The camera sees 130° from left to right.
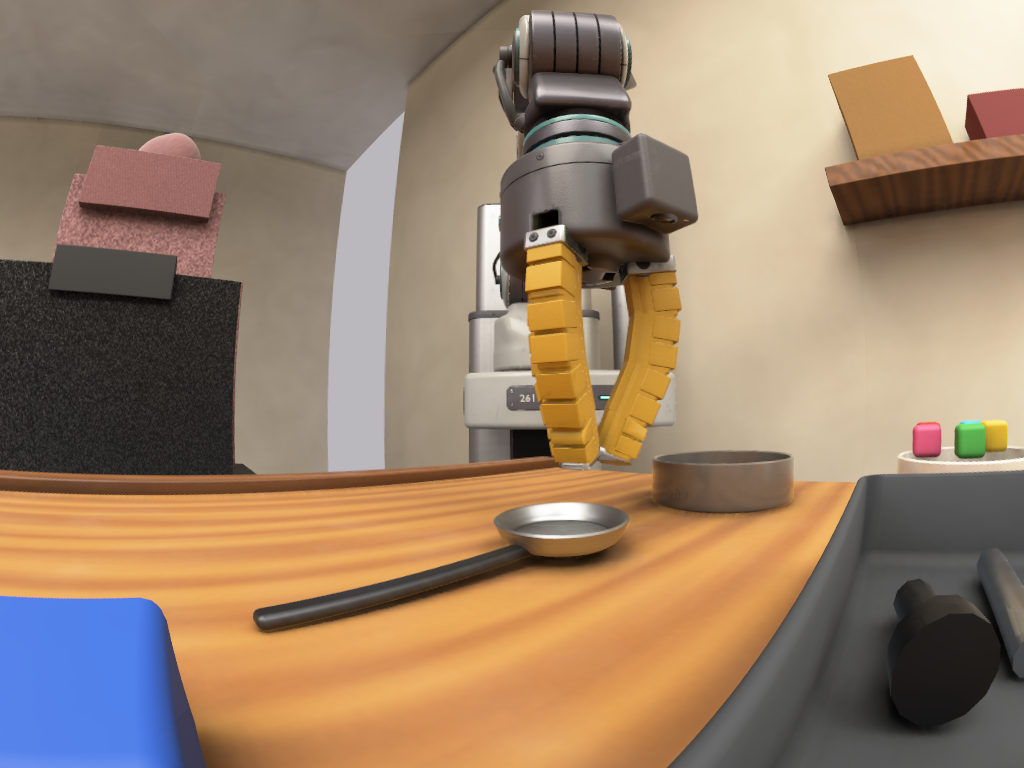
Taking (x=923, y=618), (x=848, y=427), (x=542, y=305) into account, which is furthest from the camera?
(x=848, y=427)

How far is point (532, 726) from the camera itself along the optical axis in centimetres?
6.5

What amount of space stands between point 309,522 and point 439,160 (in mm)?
2032

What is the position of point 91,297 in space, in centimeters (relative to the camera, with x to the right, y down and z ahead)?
(-69.7, -14.3, 50.6)

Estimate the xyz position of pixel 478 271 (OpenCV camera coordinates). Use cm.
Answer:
(-7.0, -23.6, 92.3)

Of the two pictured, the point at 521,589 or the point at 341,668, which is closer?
the point at 341,668

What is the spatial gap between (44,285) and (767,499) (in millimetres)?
968

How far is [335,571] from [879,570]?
18.8 cm

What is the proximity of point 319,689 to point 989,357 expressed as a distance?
102.1cm

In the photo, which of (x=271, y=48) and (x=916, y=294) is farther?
(x=271, y=48)

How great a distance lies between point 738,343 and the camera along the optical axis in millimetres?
913

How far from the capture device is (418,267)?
1957 mm

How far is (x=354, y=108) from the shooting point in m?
2.440

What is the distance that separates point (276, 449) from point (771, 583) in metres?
3.215

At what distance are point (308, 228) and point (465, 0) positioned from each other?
6.687 ft

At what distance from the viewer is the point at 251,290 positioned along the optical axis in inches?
107.47

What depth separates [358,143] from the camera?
9.377ft

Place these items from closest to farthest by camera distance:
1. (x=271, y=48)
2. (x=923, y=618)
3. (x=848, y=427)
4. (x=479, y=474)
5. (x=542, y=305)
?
(x=923, y=618) < (x=542, y=305) < (x=479, y=474) < (x=848, y=427) < (x=271, y=48)

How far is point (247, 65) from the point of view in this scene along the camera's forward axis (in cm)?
182.7

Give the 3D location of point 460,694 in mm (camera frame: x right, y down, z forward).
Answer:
(-10, 62, 75)

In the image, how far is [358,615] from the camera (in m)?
0.110

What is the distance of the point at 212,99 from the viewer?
2.031 meters

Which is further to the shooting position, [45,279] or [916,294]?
[916,294]
